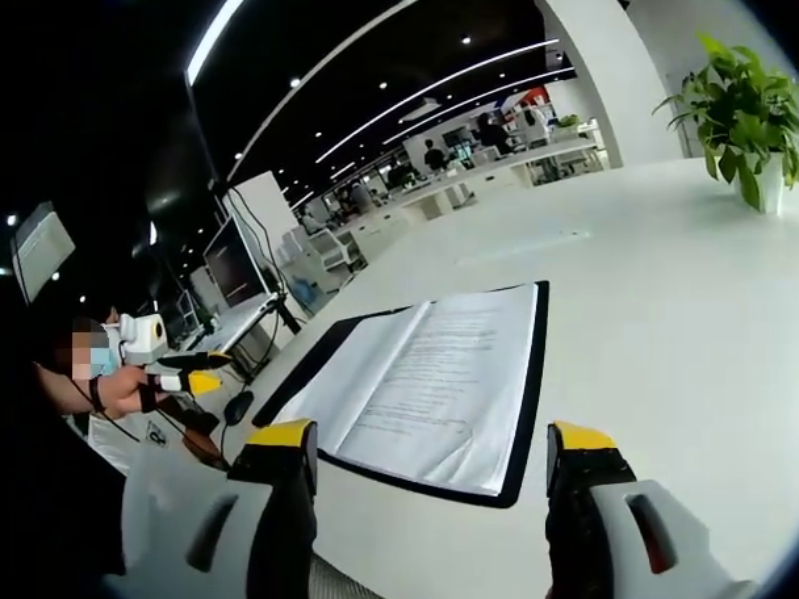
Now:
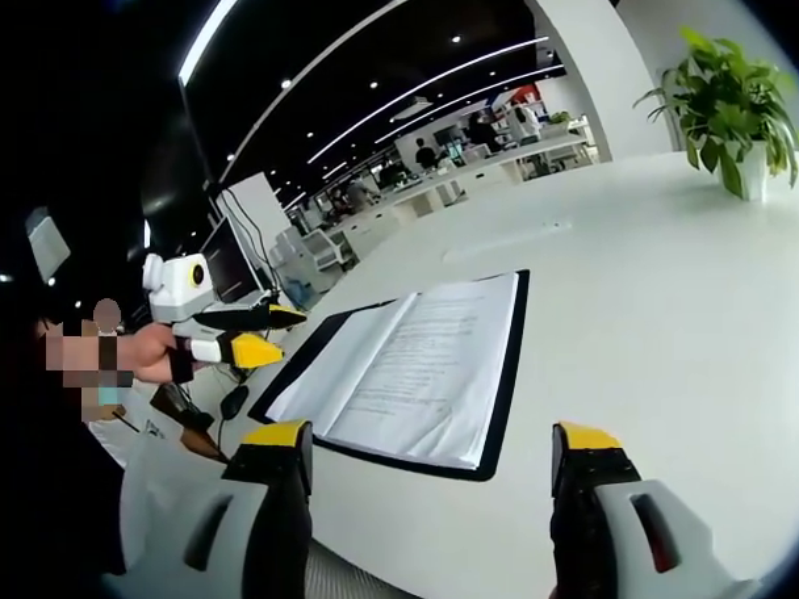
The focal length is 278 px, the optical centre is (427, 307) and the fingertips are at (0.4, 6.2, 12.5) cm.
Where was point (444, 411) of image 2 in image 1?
[464, 434]
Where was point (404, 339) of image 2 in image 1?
[418, 352]
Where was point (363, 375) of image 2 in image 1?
[375, 389]
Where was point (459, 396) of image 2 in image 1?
[480, 418]
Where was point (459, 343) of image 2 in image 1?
[478, 359]
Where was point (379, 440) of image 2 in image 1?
[394, 462]
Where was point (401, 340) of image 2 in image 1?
[415, 354]
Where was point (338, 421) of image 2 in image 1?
[348, 438]
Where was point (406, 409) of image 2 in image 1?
[423, 429]
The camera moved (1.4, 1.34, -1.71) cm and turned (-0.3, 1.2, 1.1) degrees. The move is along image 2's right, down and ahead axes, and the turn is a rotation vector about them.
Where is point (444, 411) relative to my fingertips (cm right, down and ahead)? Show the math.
Same point in image 1: (464, 434)
Lens distortion: too large to triangulate
Depth ≈ 24.3 cm
Right of the camera ≈ 1.6 cm
Down from the camera ≈ 9.6 cm
From the fingertips = (right, down, depth) - fingertips = (1.6, 9.6, 24.3) - (0.4, 6.2, 12.5) = (1.2, 3.4, 11.8) cm
Between the fingers? no
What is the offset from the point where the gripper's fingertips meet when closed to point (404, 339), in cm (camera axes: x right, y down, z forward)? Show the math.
Same point in image 1: (418, 352)
Lens distortion: small
Without the rotation = (418, 352) rotated by (0.3, -1.2, -1.1) degrees = (413, 351)
Disparity in y = 351 - 339 = 12 px
Pixels from centre = 351 - 307 = 44 px
Depth = (focal length · move down - pixels from centre · move ahead) / disparity = (278 · 1.34 - 44 · (-1.71)) / 12 = (372.52 - (-75.24)) / 12 = 447.76 / 12 = 37.3 cm
Right of the camera = (x - centre x) · depth / focal length = (404 - 427) · 37.3 / 278 = -3.1 cm
Down from the camera = (y - centre y) · depth / focal length = (339 - 307) · 37.3 / 278 = 4.3 cm
From the fingertips = (right, down, depth) - fingertips = (-3.1, 4.3, 37.3) - (0.4, 6.2, 12.5) = (-3.5, -1.9, 24.8) cm
Between the fingers? no
